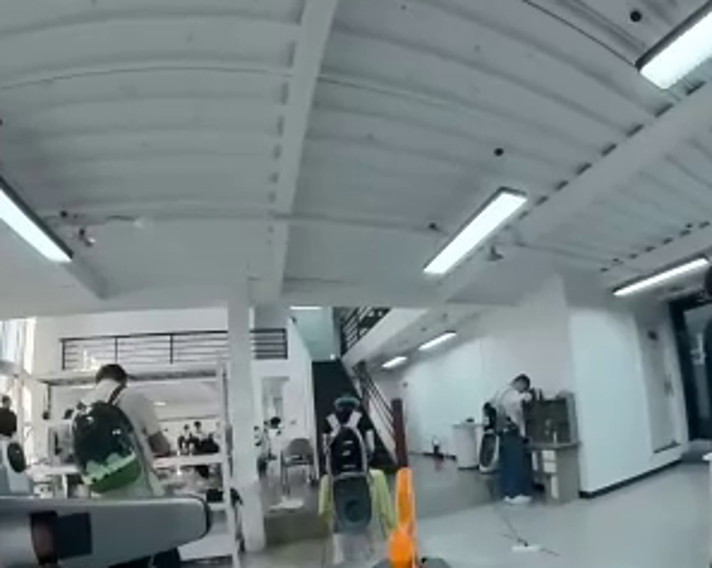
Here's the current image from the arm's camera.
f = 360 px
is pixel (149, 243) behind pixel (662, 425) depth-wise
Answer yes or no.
no
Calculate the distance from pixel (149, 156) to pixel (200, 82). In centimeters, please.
69
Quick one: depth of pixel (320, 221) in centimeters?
279
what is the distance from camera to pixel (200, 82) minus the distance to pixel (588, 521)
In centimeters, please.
-63
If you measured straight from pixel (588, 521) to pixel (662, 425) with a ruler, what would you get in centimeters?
249
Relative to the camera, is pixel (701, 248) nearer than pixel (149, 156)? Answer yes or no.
no
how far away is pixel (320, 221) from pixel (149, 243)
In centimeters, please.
160
